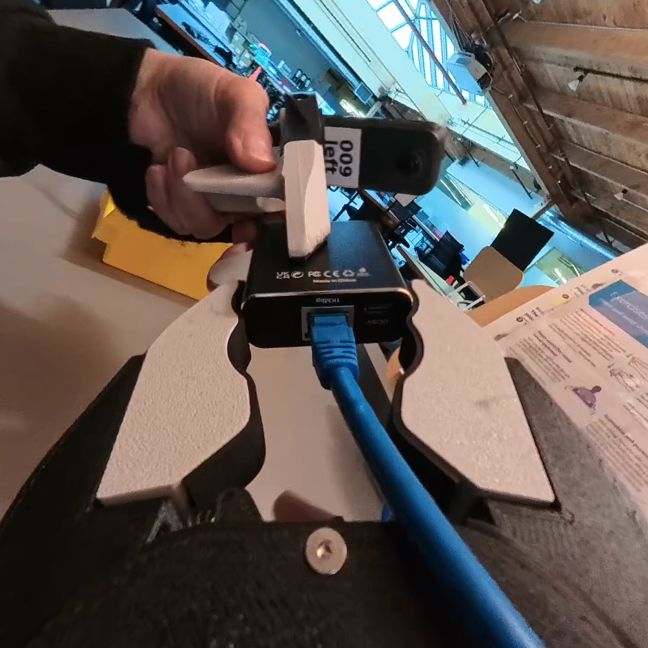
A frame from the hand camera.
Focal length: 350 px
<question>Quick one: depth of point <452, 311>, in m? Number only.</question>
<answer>0.107</answer>
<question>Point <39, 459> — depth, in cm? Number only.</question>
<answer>21.3</answer>
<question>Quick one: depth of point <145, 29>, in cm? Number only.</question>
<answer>129.2</answer>
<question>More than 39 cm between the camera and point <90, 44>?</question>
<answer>No.</answer>
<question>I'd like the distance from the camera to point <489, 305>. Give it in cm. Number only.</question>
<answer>42.4</answer>
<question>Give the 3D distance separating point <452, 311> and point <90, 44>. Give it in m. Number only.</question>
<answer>0.242</answer>
